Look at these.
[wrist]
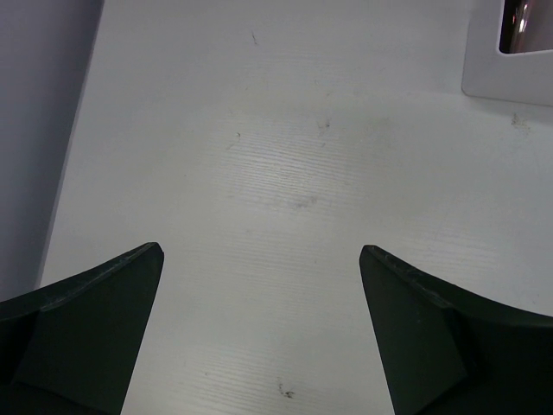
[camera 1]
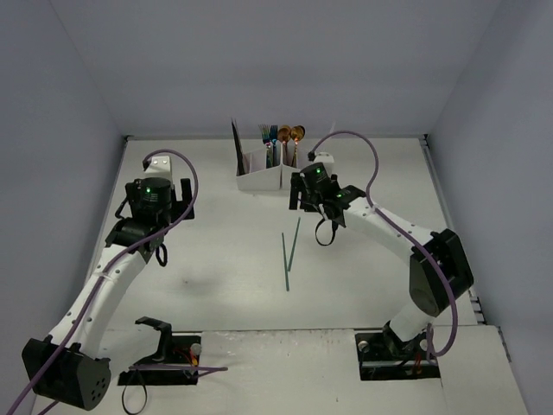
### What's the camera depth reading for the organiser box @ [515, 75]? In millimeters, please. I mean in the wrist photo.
298 mm

